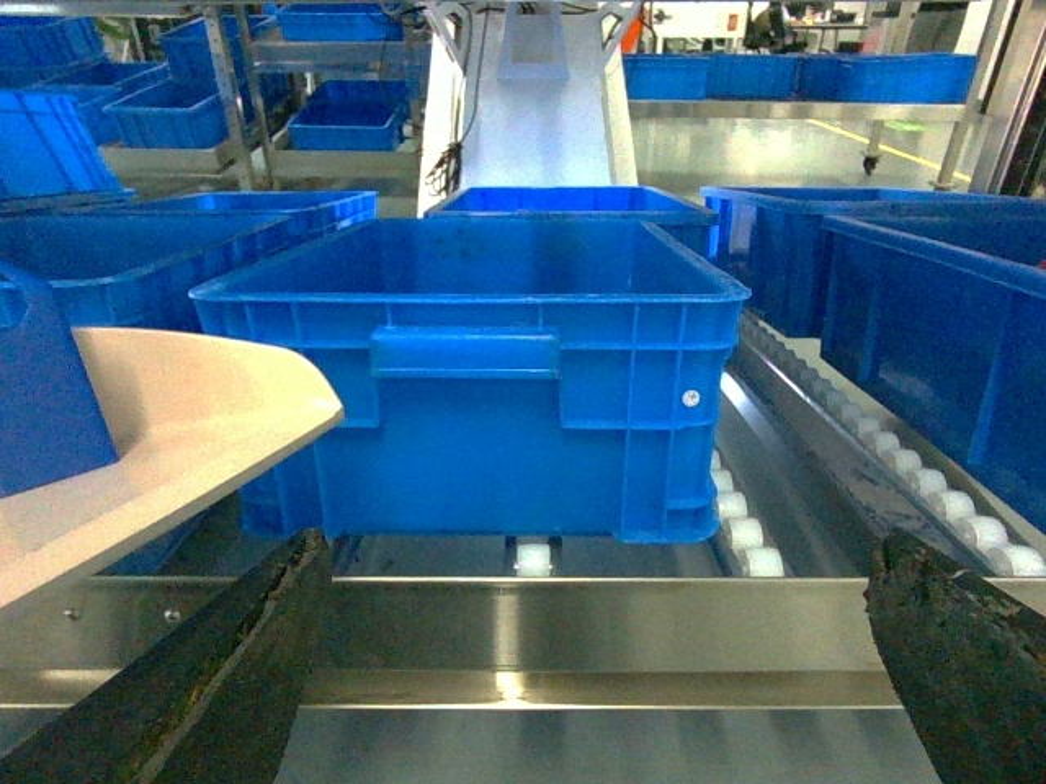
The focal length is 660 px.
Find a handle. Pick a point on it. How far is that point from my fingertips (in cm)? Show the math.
Where the fingertips would meet: at (592, 552), depth ≈ 10.1 cm
Handle: at (404, 351), depth ≈ 36.0 cm
Forward = object depth − fingertip depth = 36.0 − 10.1 = 25.9 cm
Right of the fingertips ≈ -8.0 cm
Down from the fingertips ≈ -5.2 cm
Distance = √(forward² + right² + down²) = √(25.9² + (-8.0)² + (-5.2)²) = 27.6 cm
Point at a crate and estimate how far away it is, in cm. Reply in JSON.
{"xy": [899, 273], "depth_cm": 62.0}
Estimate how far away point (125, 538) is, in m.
0.21
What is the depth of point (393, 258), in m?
0.75
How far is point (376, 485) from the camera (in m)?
0.41
